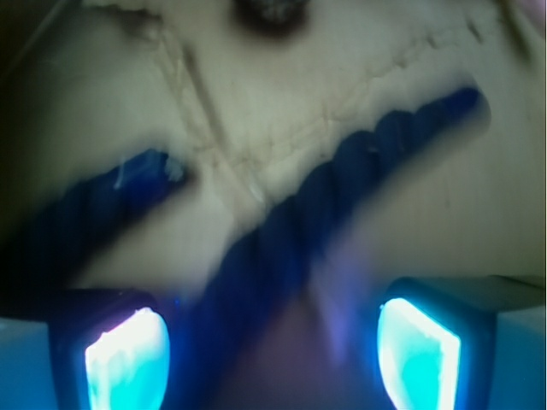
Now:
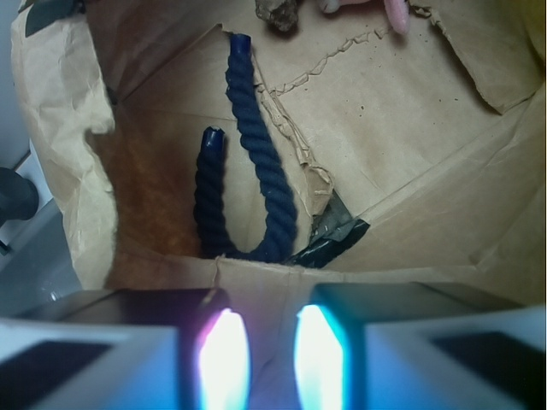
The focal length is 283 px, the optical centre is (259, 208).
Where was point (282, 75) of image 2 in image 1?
[264, 121]
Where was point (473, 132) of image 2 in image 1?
out of view
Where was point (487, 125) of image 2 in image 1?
out of view
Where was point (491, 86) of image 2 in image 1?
out of view
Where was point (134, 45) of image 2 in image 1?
out of view
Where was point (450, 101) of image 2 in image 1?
out of view
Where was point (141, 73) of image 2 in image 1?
out of view
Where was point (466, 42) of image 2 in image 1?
out of view
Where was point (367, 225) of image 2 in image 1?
out of view
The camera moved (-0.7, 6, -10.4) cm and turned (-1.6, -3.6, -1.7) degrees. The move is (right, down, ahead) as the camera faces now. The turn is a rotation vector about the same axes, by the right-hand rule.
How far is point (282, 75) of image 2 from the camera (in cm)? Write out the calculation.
Same point in image 1: (264, 121)
Lens distortion: small
Without the rotation = (264, 121) rotated by (1.6, 3.6, 1.7) degrees = (285, 112)
Shift in y = 112 - 75 = 37 px
Pixels from centre = 112 - 208 = -96 px
Depth = (focal length × move down - pixels from centre × move ahead) / shift = (283 × 6 - (-96) × (-10.4)) / 37 = (1698 - 998.4) / 37 = 699.6 / 37 = 18.9 cm
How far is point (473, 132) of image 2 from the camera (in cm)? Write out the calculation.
Same point in image 1: out of view, so can't triangulate
Depth by eye ≈ 16.1 cm
